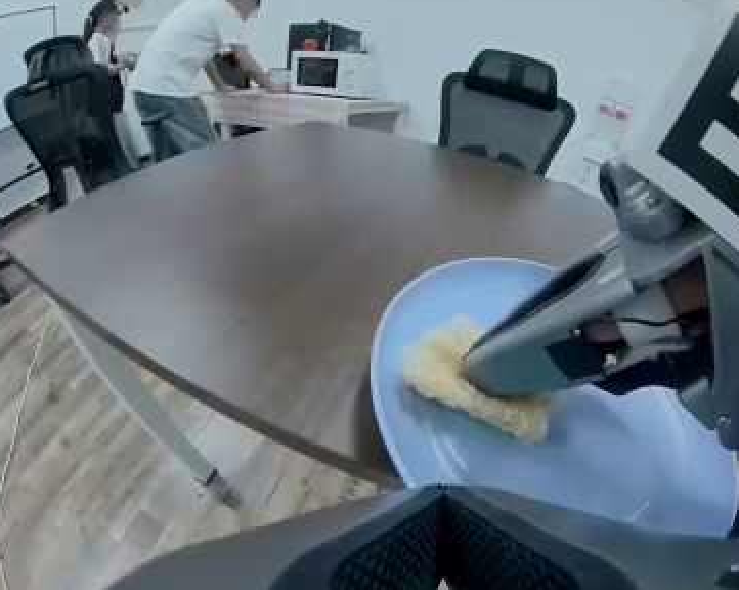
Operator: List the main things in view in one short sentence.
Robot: A table, a plate, a sponge, gripper parts, office chairs, a microwave and two people are in view.
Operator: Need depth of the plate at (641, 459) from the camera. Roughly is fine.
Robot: Roughly 134 millimetres
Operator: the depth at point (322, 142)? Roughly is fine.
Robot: Roughly 686 millimetres
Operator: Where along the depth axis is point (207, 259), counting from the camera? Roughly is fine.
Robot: Roughly 285 millimetres
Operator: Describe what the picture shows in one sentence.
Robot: A gripper presses a pale yellow sponge against a light blue plate at a brown table, with office chairs and two people in the background.
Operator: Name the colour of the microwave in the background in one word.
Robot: White
